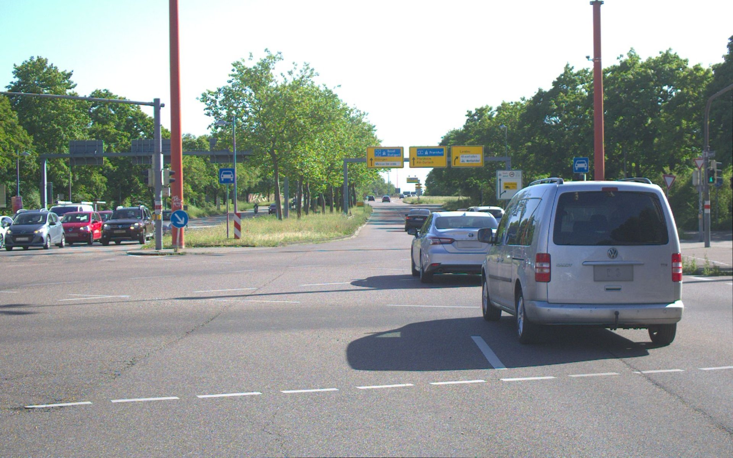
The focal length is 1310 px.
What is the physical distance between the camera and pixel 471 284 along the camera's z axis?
84.8ft

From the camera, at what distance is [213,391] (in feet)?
36.6

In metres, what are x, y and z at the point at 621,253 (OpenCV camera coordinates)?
(2.64, 0.30, 13.44)

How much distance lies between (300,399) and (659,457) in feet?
11.2

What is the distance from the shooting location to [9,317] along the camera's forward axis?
18321mm

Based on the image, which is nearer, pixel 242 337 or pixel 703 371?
pixel 703 371

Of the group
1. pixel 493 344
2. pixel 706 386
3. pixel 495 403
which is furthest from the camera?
pixel 493 344

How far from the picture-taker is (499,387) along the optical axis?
1151 centimetres

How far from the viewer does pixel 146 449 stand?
8.50 meters

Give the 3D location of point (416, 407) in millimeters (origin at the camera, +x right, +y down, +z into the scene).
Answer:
(413, 1429, 10253)

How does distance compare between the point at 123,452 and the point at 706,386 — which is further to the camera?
the point at 706,386

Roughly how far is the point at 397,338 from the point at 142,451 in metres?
7.21

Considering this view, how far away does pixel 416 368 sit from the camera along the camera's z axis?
41.6 feet

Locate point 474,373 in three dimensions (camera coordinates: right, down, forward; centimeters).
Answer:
(104, 139, 1230)

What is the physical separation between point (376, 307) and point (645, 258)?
277 inches

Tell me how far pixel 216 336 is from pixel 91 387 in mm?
4167

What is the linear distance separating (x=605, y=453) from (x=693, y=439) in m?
0.95

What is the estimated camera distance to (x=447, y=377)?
39.7 ft

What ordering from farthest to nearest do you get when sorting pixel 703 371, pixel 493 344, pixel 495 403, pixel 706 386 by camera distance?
1. pixel 493 344
2. pixel 703 371
3. pixel 706 386
4. pixel 495 403

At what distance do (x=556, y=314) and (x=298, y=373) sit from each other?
290 centimetres

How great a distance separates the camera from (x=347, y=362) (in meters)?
13.1

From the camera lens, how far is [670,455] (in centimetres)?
831
